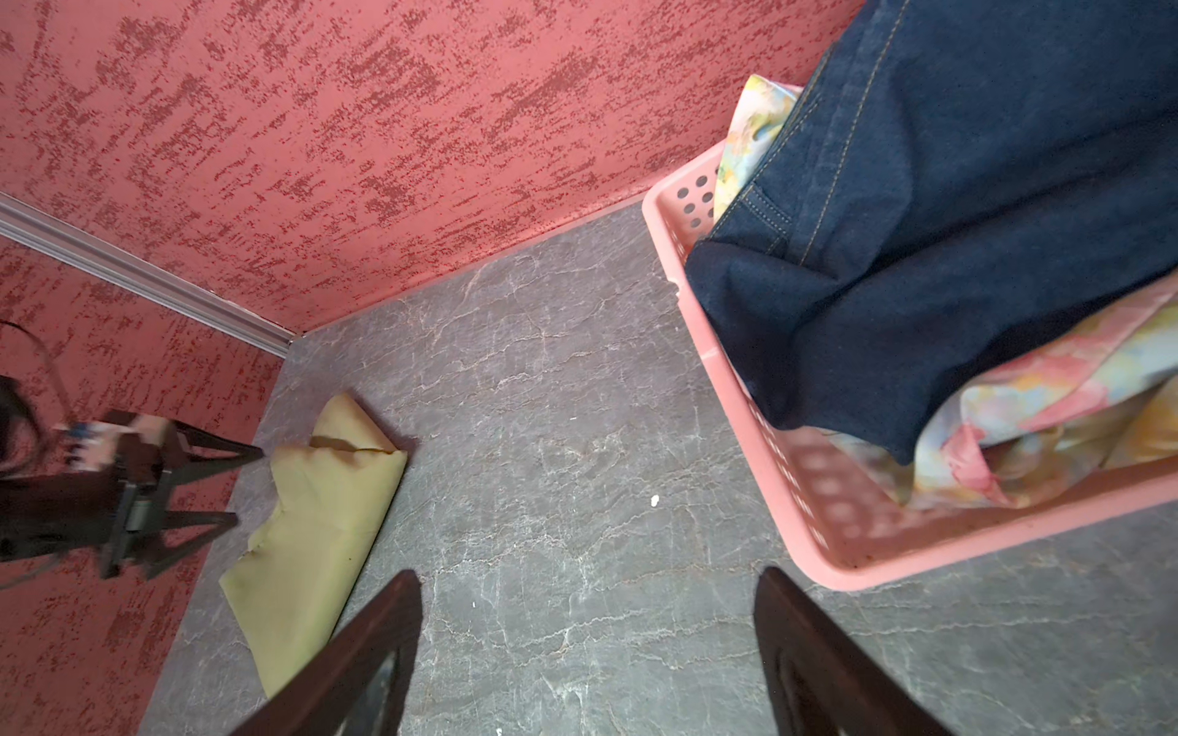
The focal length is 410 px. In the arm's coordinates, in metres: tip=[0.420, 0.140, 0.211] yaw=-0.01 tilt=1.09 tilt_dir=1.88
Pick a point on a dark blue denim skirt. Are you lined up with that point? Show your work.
Dark blue denim skirt: at (957, 221)
Going straight down, the gripper lands at: (758, 617)
Gap right in the picture ≈ 0.146 m
Gap up in the picture ≈ 0.165 m
Picture right, in the arm's axes = (cos(yaw), sin(yaw)) = (cos(-0.01), sin(-0.01)) = (1.000, -0.010)
Picture up, in the arm's axes = (-sin(yaw), cos(yaw)) = (0.010, 1.000)
Move = gap right × picture right + gap up × picture up = 0.146 × (1.000, -0.010) + 0.165 × (0.010, 1.000) = (0.148, 0.164) m
Target = tip + move = (0.420, 0.140) + (0.148, 0.164) = (0.568, 0.304) m
Distance to move = √(0.148² + 0.164²) = 0.221 m
Lined up (within 0.02 m)? 0.221 ≥ 0.02, so no
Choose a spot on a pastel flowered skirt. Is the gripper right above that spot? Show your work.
Pastel flowered skirt: at (1052, 415)
Going straight down, the gripper lands at: (758, 617)
Gap right in the picture ≈ 0.138 m
Gap up in the picture ≈ 0.063 m
Picture right, in the arm's axes = (cos(yaw), sin(yaw)) = (cos(-0.01), sin(-0.01)) = (1.000, -0.010)
Picture up, in the arm's axes = (-sin(yaw), cos(yaw)) = (0.010, 1.000)
Move = gap right × picture right + gap up × picture up = 0.138 × (1.000, -0.010) + 0.063 × (0.010, 1.000) = (0.139, 0.062) m
Target = tip + move = (0.420, 0.140) + (0.139, 0.062) = (0.559, 0.202) m
Distance to move = √(0.139² + 0.062²) = 0.152 m
Lined up (within 0.02 m)? 0.152 ≥ 0.02, so no
